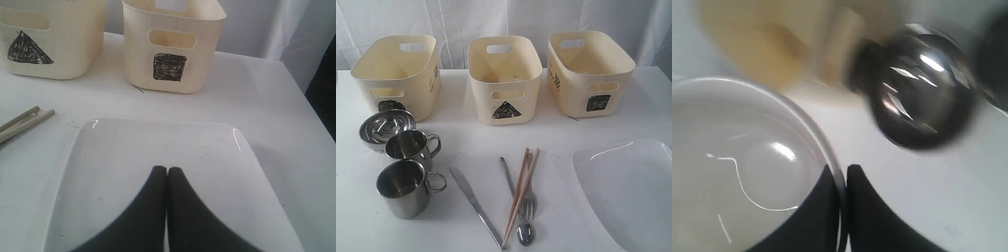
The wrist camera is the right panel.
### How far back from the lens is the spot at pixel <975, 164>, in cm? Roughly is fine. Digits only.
28

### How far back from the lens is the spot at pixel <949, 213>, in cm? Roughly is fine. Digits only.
29

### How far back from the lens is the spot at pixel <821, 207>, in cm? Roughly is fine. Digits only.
8

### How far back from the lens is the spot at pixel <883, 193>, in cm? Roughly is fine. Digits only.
34

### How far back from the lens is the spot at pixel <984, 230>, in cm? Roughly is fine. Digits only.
27

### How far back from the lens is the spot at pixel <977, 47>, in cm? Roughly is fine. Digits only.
28

